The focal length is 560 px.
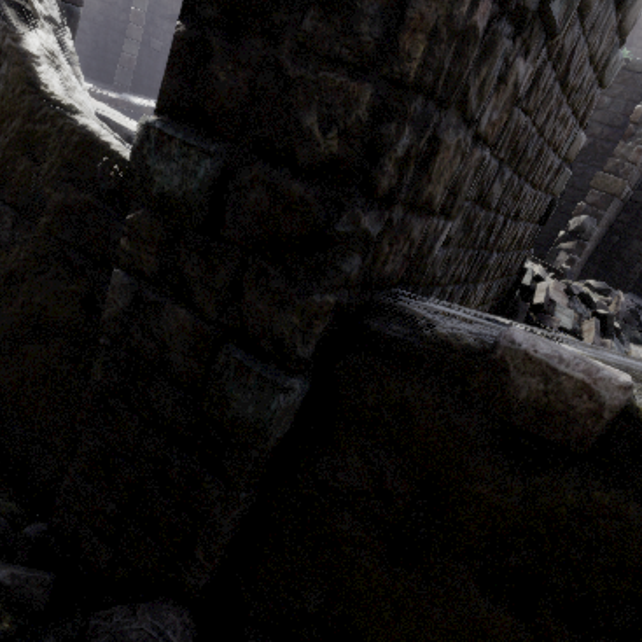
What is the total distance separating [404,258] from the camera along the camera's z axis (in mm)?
3164

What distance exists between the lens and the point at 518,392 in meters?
2.52

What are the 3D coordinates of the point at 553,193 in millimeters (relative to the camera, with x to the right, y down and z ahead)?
(3136, -1716, 8211)

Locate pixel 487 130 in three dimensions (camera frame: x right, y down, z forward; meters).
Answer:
(0.86, -1.00, 3.18)

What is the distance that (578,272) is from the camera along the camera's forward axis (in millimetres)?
18662

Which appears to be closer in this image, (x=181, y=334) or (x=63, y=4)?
(x=181, y=334)

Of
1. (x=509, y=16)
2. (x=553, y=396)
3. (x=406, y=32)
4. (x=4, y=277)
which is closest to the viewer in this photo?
(x=406, y=32)

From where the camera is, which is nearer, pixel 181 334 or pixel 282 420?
pixel 282 420

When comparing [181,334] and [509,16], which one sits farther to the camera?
[181,334]

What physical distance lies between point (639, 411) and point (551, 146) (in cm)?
496

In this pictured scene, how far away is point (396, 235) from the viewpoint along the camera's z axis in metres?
2.86

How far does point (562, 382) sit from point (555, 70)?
3.82 metres

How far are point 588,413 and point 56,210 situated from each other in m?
3.46

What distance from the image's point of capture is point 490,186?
5409mm

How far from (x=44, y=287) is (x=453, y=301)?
442 centimetres

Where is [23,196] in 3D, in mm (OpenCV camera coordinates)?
(-2258, -930, 4082)

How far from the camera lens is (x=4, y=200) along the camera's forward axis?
13.8 feet

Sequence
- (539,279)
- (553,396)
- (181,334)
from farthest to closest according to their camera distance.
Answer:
(539,279)
(181,334)
(553,396)

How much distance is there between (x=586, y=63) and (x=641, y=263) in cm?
1570

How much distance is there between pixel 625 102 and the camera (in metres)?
19.6

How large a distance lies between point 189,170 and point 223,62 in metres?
0.51

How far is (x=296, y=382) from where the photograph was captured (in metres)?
2.67

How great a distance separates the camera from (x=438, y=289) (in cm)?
575
